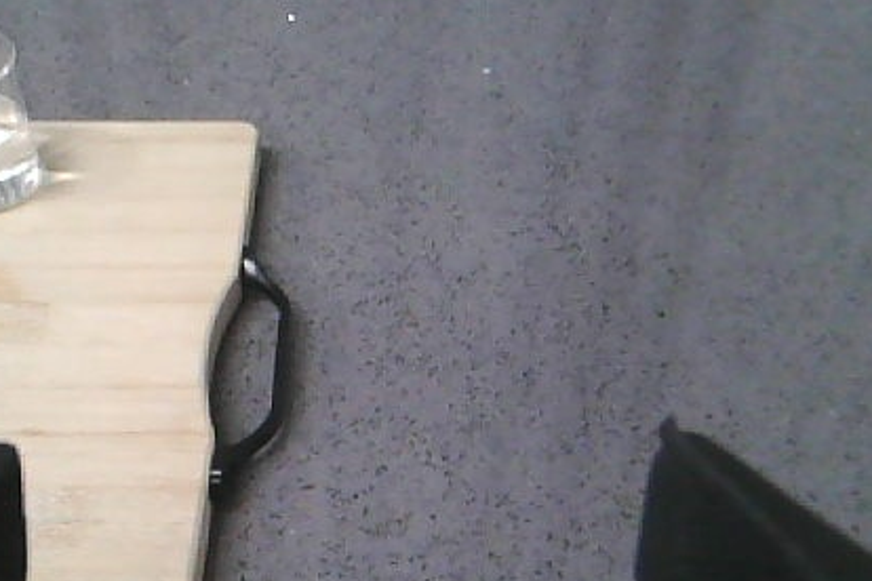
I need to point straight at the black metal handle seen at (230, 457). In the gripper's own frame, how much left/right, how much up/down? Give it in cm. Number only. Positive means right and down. [-3.6, 11.5]
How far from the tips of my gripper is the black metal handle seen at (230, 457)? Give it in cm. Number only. 22.3
